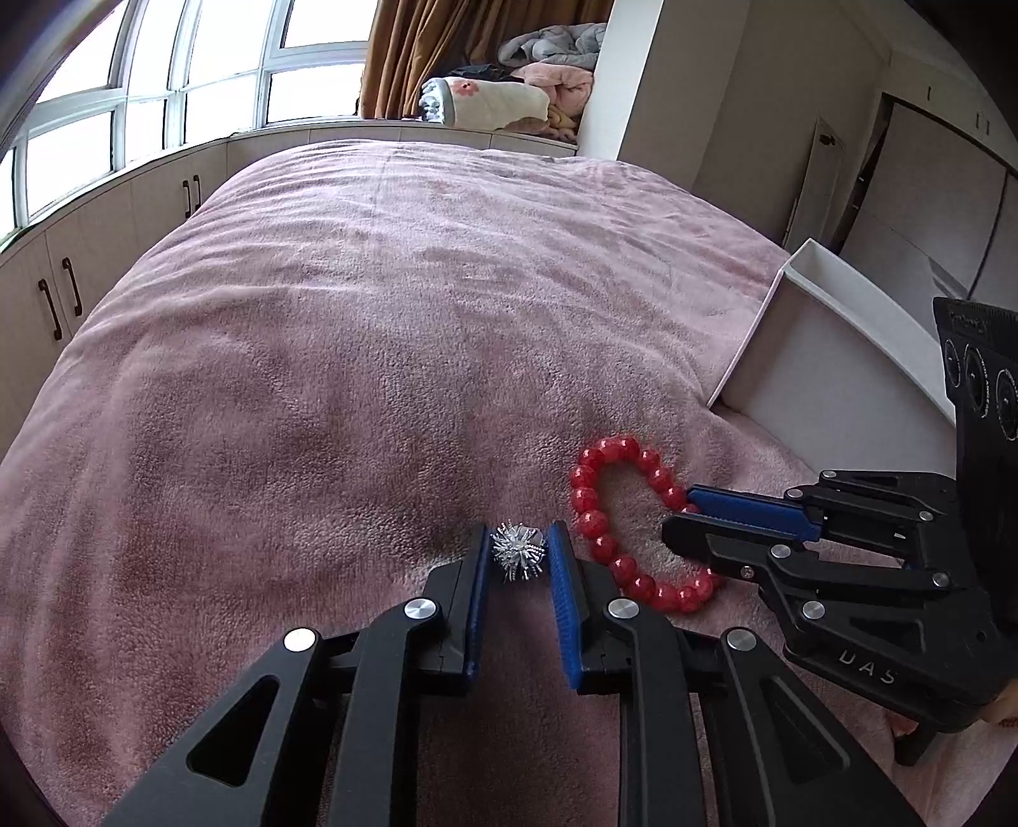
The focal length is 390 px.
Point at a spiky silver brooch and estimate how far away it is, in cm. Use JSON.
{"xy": [519, 552], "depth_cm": 11.2}
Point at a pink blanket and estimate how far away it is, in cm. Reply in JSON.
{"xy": [382, 319], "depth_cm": 16.6}
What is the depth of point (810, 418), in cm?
17.4
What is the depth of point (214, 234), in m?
0.208
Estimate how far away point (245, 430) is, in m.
0.112
